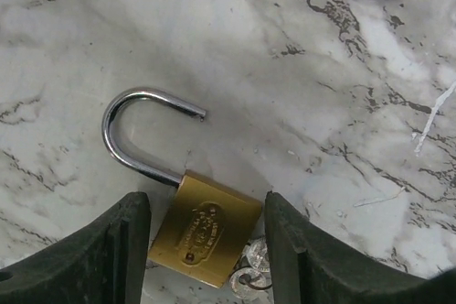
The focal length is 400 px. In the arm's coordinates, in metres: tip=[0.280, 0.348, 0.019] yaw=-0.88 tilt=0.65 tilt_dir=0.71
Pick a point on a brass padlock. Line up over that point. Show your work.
Brass padlock: at (205, 238)
Spot straight below the gripper: (205, 201)
Error right in the image ≈ 0.000 m
Error up in the image ≈ -0.011 m
Image right, in the arm's axes = (cos(yaw), sin(yaw)) = (cos(-0.88), sin(-0.88)) = (0.637, -0.771)
Image up, in the arm's axes = (-sin(yaw), cos(yaw)) = (0.771, 0.637)
Move = error right * image right + error up * image up = 0.000 * (0.637, -0.771) + (-0.011) * (0.771, 0.637) = (-0.008, -0.007) m
Target = tip + move = (0.280, 0.348) + (-0.008, -0.007) = (0.272, 0.341) m
Distance to move = sqrt((-0.008)^2 + (-0.007)^2) = 0.011 m
Lined up before moving (within 0.02 m)? 0.011 < 0.02, so yes
